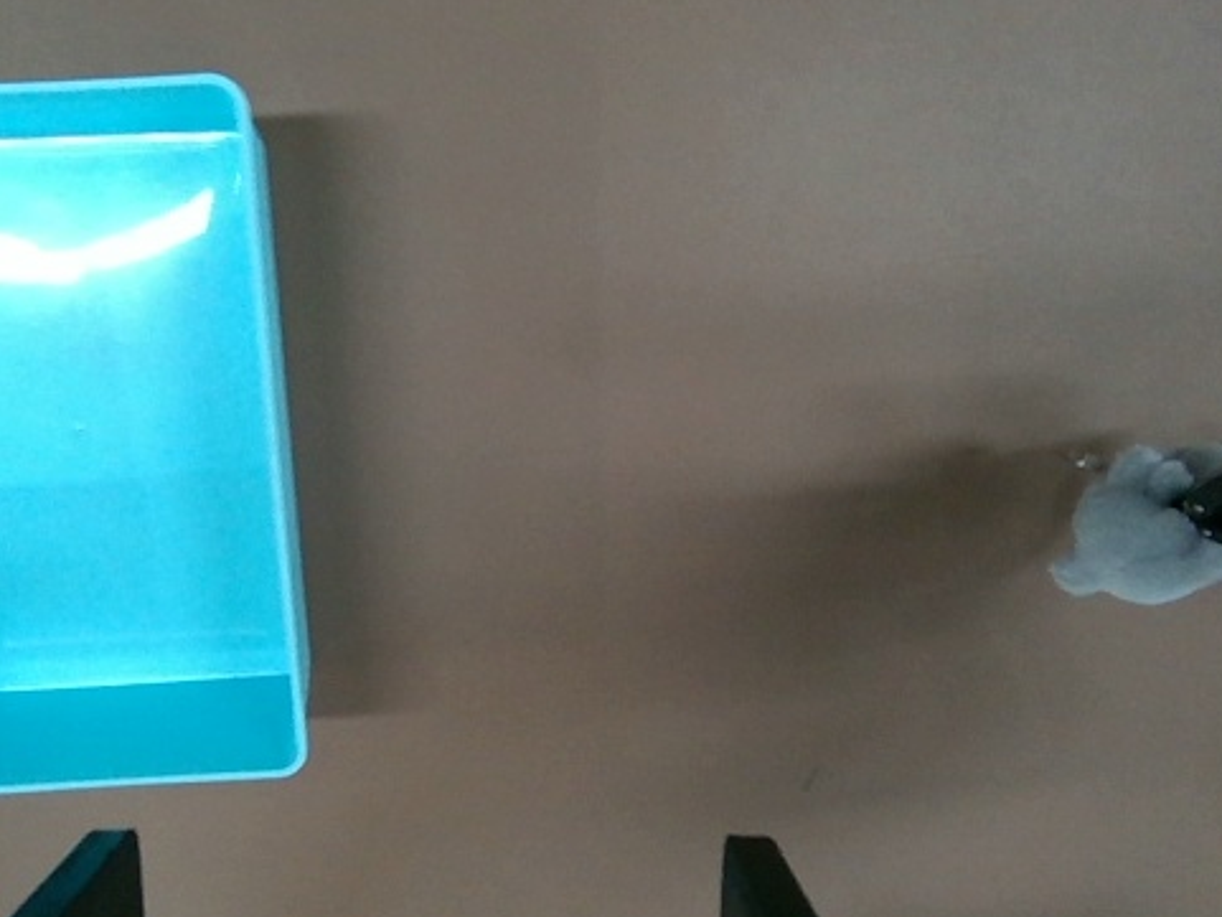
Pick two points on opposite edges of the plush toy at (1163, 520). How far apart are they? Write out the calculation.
Actual size ≈ 8.1 cm
Edge pixels: (1151, 447), (1177, 597)
Apparent size = √((1177 - 1151)² + (597 - 447)²) = 152 px
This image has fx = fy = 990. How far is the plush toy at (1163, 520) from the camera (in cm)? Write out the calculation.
Depth = focal length × actual size / apparent size = 990 × 8.1 / 152 = 52.8 cm
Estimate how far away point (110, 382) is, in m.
0.526
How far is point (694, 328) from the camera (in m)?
0.541
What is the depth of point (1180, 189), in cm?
54.0
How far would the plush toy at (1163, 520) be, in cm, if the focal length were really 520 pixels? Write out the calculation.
Depth = focal length × actual size / apparent size = 520 × 8.1 / 152 = 27.7 cm
